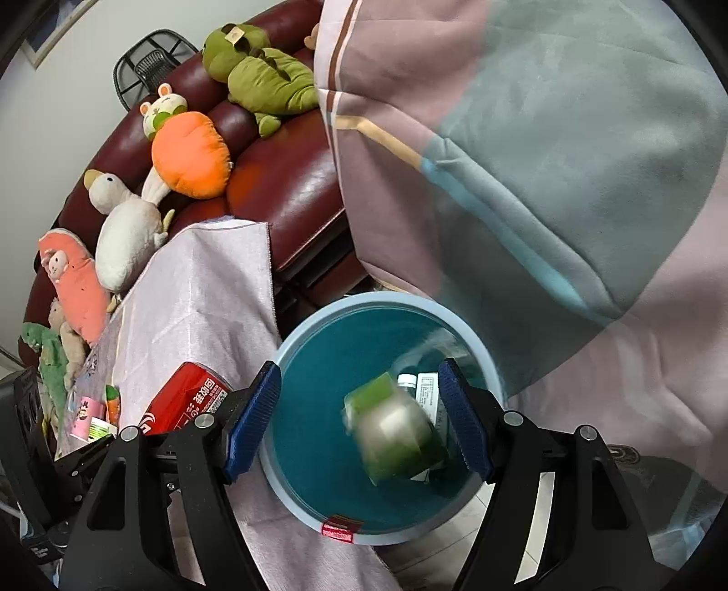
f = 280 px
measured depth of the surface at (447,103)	14.9 centimeters
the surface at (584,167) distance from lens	7.8 centimeters
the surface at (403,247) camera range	31.3 centimeters
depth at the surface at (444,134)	15.3 centimeters
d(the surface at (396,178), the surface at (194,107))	90.8 centimeters
